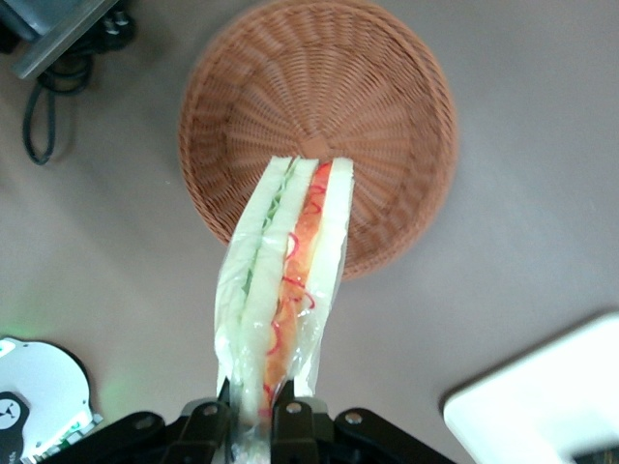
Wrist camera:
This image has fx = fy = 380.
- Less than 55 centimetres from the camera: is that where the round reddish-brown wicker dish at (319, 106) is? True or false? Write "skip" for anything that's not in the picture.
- True.
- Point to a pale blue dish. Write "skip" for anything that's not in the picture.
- skip
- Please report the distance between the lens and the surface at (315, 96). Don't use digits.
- Forty-one centimetres.
